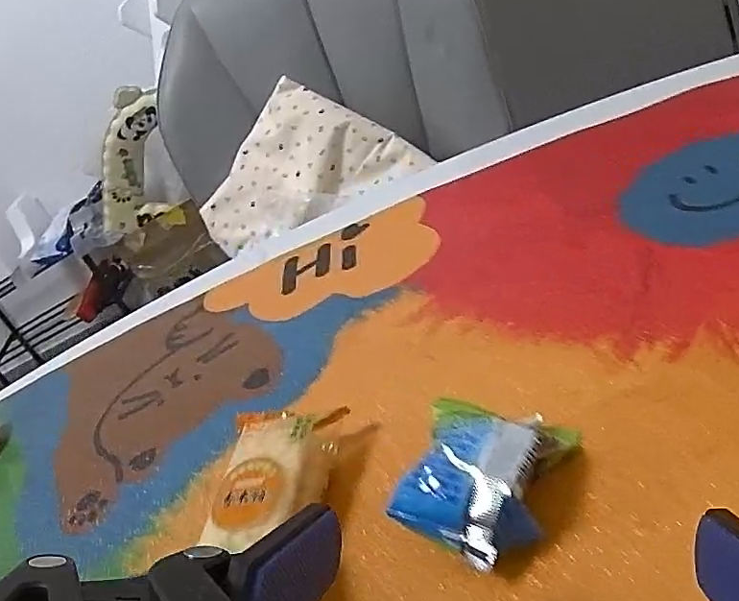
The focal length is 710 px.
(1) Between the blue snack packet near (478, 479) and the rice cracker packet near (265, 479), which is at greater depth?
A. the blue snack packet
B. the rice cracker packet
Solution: B. the rice cracker packet
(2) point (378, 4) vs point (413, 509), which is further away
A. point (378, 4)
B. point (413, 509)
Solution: A. point (378, 4)
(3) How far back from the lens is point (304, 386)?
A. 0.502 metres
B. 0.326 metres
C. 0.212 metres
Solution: B. 0.326 metres
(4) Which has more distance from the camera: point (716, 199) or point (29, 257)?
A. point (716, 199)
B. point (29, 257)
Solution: B. point (29, 257)
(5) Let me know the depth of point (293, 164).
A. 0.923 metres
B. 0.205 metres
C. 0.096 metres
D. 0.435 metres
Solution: A. 0.923 metres
